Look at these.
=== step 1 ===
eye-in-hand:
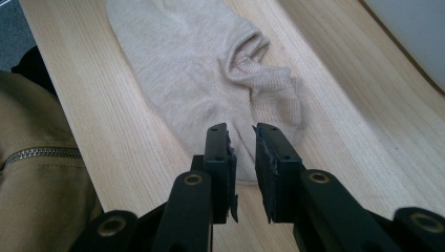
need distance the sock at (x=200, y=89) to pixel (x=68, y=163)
13.1 centimeters

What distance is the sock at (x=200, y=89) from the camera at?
15.8 centimeters

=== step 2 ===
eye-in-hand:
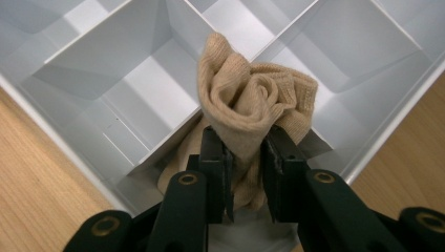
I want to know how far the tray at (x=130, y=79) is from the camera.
15.9 centimeters

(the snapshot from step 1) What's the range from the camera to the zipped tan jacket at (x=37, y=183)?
17.1 centimeters

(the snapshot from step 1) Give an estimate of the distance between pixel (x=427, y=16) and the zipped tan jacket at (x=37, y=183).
27.0 centimeters

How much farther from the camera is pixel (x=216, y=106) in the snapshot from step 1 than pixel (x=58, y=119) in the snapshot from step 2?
6.7 centimeters

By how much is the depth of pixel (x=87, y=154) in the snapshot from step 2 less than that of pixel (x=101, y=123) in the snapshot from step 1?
8.0 centimeters

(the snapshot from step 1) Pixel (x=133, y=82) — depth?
16.6 centimeters

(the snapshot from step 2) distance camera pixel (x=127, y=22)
12.0 centimeters

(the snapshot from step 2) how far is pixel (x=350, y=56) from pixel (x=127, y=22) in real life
14.6 centimeters

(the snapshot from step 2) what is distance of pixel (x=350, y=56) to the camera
16.1 centimeters

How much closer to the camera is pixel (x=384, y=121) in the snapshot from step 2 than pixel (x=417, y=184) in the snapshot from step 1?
3.6 centimeters

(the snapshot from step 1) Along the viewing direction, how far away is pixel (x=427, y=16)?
11.7 centimeters

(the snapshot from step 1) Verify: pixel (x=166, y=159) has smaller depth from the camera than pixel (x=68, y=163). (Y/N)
Y

